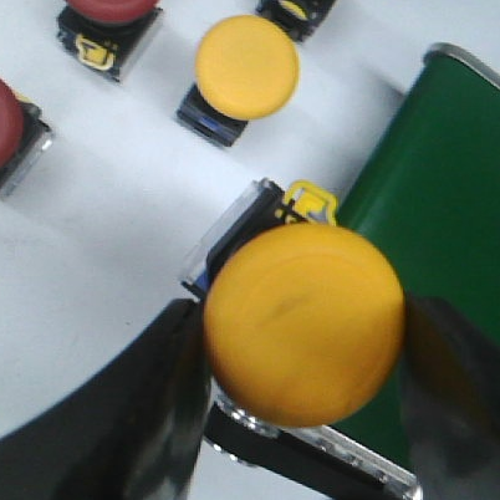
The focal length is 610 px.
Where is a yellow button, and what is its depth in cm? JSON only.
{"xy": [248, 64], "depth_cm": 21.7}
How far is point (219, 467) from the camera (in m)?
0.284
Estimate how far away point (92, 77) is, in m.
0.275
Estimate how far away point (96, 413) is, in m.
0.076
